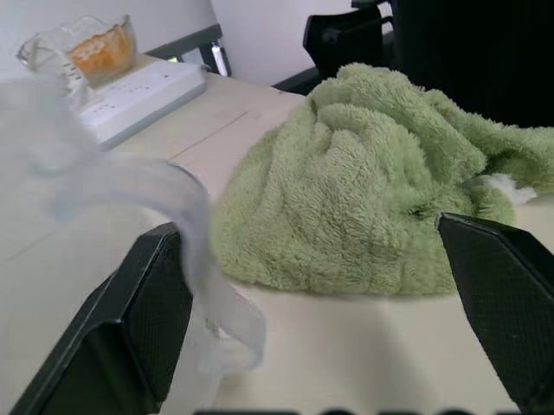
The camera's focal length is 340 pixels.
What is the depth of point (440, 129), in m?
0.150
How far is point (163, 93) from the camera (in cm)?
33.9
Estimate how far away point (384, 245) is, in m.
0.127
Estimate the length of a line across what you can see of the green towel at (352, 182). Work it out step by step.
Physical size ≈ 14.6 cm
Edge pixels: (241, 160), (514, 215)
Size in pixels = √((514 - 241)² + (215 - 160)²) = 278 px
